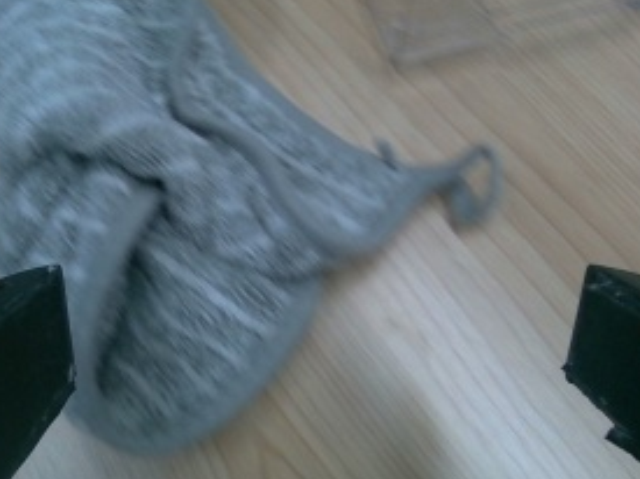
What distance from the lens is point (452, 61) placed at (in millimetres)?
211

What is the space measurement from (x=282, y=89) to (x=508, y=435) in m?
0.149

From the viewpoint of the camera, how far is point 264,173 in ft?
0.571

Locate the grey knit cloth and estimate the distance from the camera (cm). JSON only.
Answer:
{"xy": [180, 217], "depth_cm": 16.0}

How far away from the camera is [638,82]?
0.205 metres

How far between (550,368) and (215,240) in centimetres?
11.2

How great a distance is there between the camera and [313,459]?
151mm

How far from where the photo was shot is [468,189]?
188 mm

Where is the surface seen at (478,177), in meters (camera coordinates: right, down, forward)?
(0.057, -0.022, 0.190)

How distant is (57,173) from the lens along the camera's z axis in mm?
151

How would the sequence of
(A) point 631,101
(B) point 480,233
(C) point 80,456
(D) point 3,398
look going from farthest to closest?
(A) point 631,101
(B) point 480,233
(C) point 80,456
(D) point 3,398

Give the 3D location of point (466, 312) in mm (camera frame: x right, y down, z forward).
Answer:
(47, 24, 169)

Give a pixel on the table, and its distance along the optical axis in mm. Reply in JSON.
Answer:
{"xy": [506, 277], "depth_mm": 174}

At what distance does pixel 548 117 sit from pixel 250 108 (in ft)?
0.369

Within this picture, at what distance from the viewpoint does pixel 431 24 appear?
219 mm

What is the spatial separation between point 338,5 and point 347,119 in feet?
0.200

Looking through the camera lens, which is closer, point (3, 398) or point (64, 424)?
point (3, 398)

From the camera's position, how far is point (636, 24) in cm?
21.7

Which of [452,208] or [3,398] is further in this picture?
[452,208]
